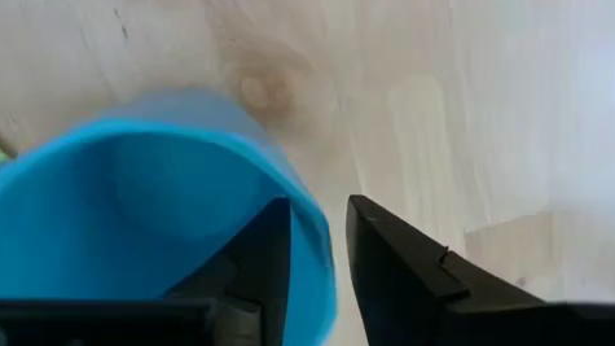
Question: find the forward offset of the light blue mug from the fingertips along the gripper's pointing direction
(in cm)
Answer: 2.8

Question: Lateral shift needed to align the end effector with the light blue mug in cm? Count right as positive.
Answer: -7.2

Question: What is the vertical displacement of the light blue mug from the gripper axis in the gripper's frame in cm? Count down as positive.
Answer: 1.9

